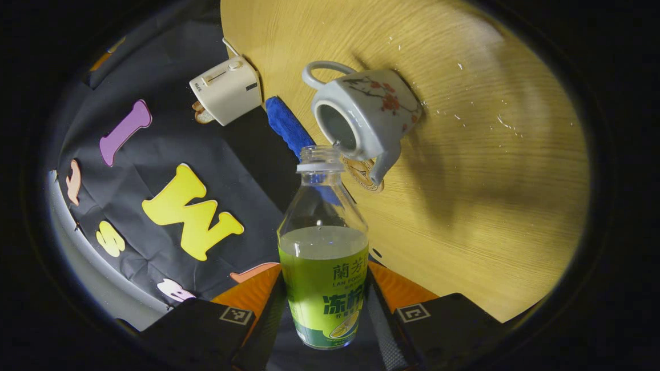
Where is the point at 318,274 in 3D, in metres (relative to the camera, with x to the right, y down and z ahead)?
(-0.006, 0.056, 0.089)

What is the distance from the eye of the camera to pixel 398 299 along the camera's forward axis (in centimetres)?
7.5

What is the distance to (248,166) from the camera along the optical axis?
20.71 inches

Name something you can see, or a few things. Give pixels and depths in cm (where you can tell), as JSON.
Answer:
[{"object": "round wooden coaster", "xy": [363, 172]}, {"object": "white flowered teapot", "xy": [369, 115], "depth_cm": 8.6}, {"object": "clear bottle", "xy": [323, 266]}]

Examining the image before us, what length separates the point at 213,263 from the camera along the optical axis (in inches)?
21.59

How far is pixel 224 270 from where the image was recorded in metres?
0.57

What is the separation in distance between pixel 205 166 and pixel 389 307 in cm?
61.0

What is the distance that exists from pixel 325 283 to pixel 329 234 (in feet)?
0.11

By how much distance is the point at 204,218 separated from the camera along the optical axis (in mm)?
502

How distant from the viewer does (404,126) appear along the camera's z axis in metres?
0.10

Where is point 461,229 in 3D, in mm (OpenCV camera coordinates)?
(150, 55, 160)

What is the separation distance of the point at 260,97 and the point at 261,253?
0.60 metres

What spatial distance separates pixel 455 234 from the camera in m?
0.17

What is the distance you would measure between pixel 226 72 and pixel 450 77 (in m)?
0.43

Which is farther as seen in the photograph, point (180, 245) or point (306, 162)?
point (180, 245)

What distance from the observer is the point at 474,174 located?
112 millimetres

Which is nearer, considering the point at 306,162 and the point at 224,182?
the point at 306,162

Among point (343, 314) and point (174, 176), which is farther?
point (174, 176)
